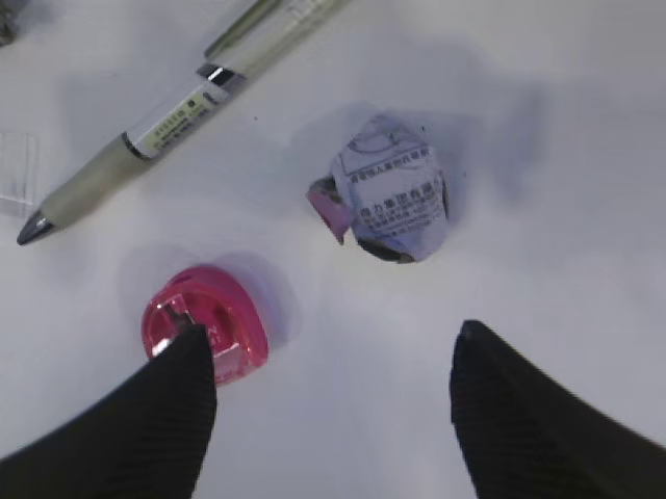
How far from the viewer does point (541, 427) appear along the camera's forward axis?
7.8 centimetres

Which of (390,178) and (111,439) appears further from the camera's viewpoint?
(390,178)

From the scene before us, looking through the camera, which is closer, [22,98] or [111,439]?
[111,439]

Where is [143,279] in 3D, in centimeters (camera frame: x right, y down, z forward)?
(-6.9, 1.8, 18.4)

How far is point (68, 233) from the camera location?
0.181 meters

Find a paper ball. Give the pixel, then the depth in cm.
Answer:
[393,204], 15.2 cm

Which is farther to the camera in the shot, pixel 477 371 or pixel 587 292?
pixel 587 292

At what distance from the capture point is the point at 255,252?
0.180 meters

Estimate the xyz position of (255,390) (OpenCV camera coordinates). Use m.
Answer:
(-0.030, 0.061, 0.193)

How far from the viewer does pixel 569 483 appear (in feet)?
0.227

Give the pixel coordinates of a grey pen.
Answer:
(157, 136)

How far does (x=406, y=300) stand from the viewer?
18.2 centimetres

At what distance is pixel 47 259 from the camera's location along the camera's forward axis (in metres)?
0.183

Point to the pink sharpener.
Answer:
[208, 322]

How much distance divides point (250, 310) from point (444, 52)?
106 millimetres

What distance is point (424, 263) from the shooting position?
178mm

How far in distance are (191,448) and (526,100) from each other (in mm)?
137

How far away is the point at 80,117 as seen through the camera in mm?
171

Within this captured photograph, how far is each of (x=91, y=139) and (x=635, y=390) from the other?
0.210m

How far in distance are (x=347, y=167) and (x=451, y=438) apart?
0.113 metres
